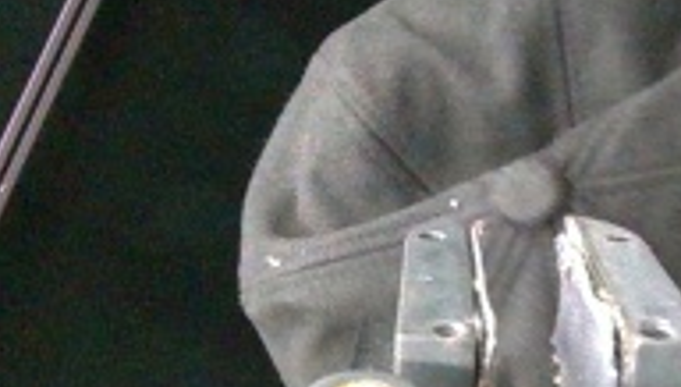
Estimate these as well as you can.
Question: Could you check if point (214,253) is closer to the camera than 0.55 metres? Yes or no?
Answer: no

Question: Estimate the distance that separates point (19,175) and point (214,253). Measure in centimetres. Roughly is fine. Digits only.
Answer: 31

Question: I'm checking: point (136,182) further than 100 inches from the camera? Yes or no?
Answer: no

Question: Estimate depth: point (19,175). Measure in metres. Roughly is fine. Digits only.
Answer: 1.21

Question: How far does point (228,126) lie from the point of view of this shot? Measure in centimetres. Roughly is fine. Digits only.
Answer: 130

